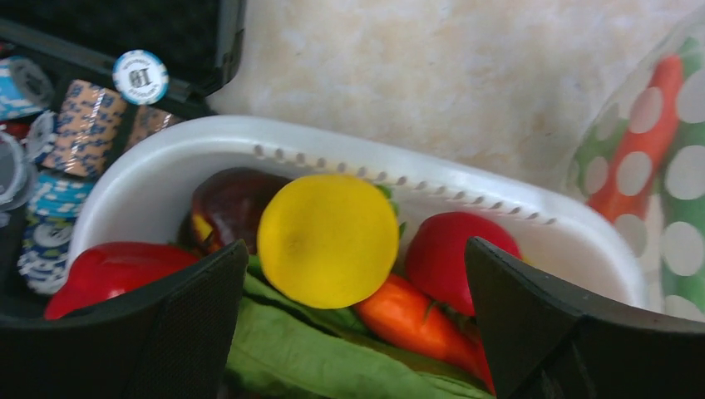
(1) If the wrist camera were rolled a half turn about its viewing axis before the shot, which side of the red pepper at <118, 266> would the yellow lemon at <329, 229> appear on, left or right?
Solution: Left
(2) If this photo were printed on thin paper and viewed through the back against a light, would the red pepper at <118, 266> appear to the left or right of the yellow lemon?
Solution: Right
